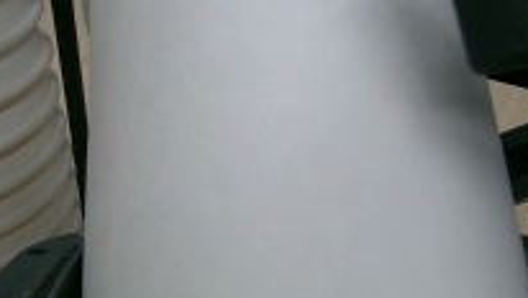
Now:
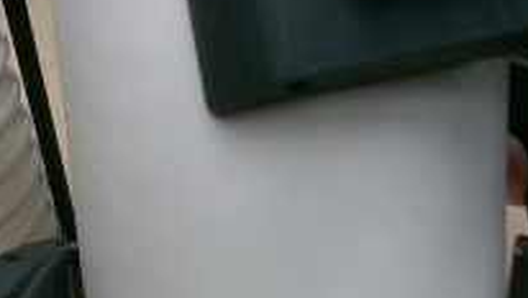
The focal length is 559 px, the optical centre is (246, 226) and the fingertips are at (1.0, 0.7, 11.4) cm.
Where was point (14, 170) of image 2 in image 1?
[49, 165]
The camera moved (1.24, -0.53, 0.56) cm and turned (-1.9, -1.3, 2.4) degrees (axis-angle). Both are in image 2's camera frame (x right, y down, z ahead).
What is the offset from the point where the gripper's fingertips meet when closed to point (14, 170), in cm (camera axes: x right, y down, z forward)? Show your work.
Same point in image 1: (49, 165)
Lens distortion: small
Corrected for the turn = (49, 165) rotated by (1.9, 1.3, -2.4) degrees = (60, 155)
Disparity in x = 60 - 14 = 46 px
Pixels from centre = 60 - 246 = -186 px
Depth = (focal length × move right - pixels from centre × move ahead) / disparity = (559 × 1.24 - (-186) × 0.56) / 46 = (693.16 - (-104.16)) / 46 = 797.32 / 46 = 17.3 cm
Right of the camera = (x - centre x) × depth / focal length = (14 - 246) × 17.3 / 559 = -7.2 cm
Down from the camera = (y - centre y) × depth / focal length = (170 - 226) × 17.3 / 559 = -1.7 cm
From the fingertips = (right, down, depth) - fingertips = (-7.2, -1.7, 17.3) - (1.0, 0.7, 11.4) = (-8.2, -2.4, 5.9) cm
Would the fingertips close on that exact spot? no
